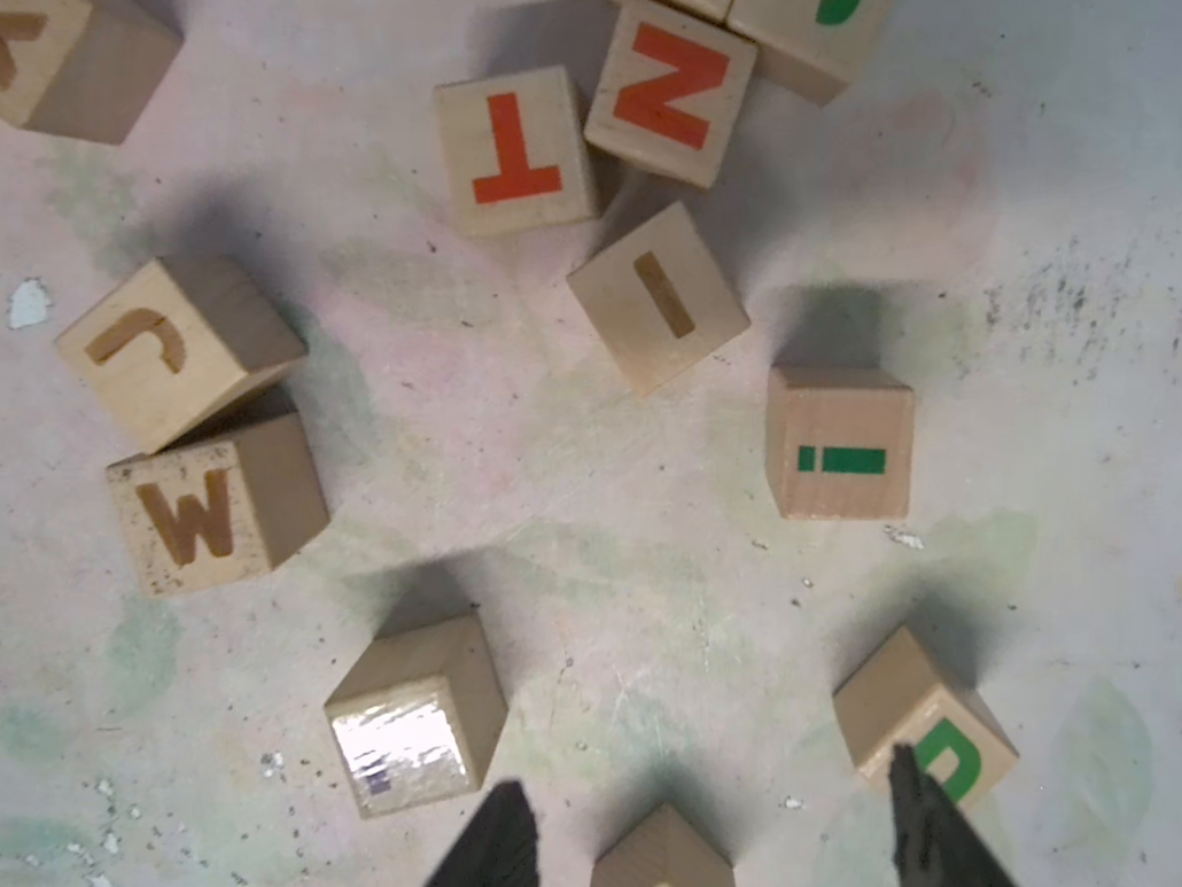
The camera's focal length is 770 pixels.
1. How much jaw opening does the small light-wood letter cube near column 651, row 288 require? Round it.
3 centimeters
